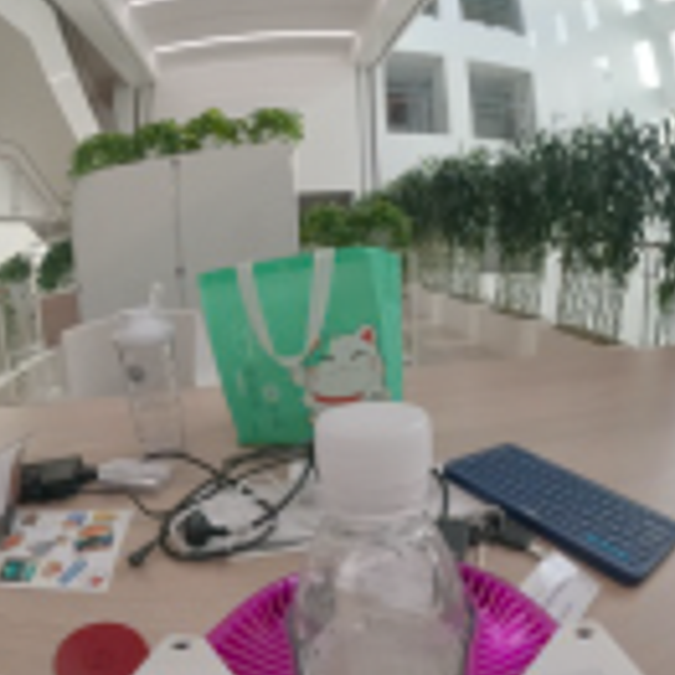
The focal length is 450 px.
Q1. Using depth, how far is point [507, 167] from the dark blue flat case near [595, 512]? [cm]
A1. 342.0 cm

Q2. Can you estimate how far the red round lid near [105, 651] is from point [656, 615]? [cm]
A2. 43.6 cm

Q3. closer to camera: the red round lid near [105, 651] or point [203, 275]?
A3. the red round lid near [105, 651]

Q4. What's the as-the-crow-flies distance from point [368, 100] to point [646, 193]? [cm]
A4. 579.1 cm

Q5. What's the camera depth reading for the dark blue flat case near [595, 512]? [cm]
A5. 36.6 cm

